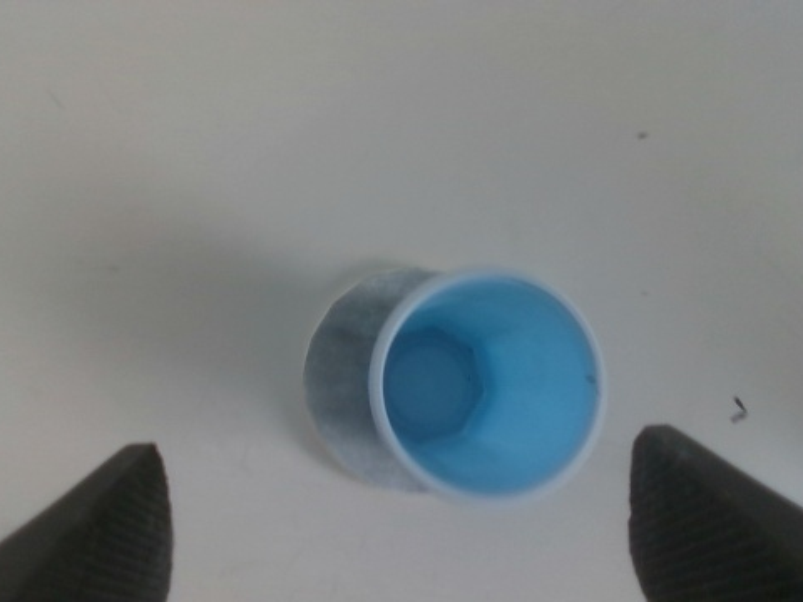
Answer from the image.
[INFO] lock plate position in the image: can't see any lock plate
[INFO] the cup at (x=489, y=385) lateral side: right
